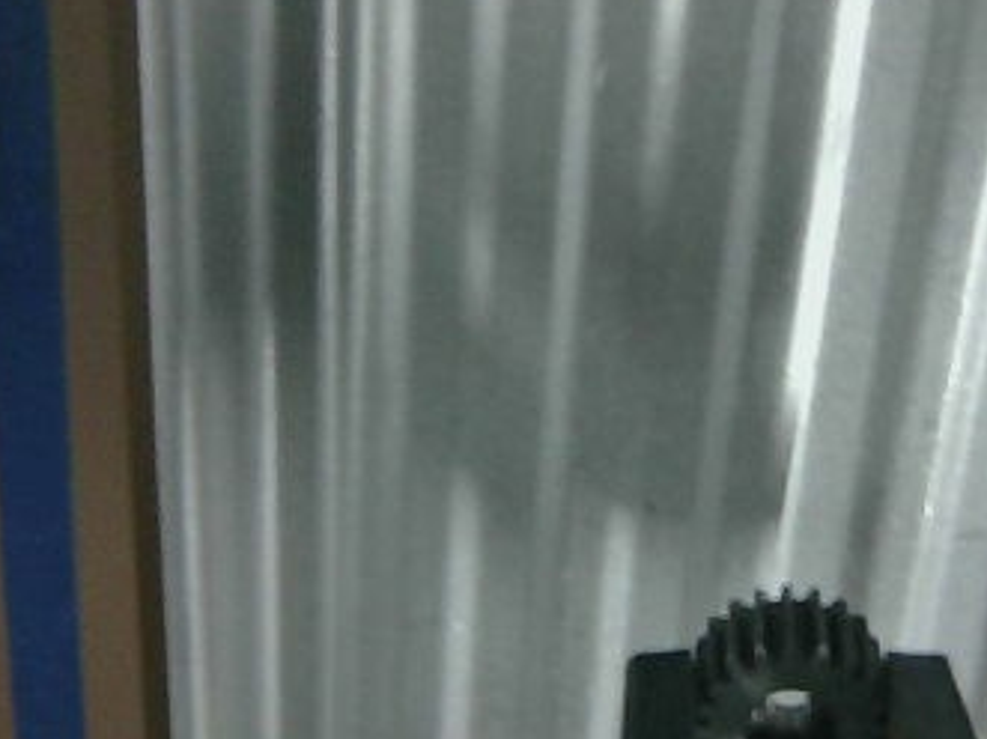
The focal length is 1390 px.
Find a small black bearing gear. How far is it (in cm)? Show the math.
Pixel: (788, 668)
Edge pixels: (699, 697), (884, 697)
Span in pixels = 884 - 699 = 185 px
Actual span ≈ 2.0 cm
Distance = focal length × actual span / span in pixels = 1390 × 2.0 / 185 = 15.0 cm
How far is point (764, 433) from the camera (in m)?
0.173
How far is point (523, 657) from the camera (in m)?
0.185
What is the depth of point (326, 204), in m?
0.163
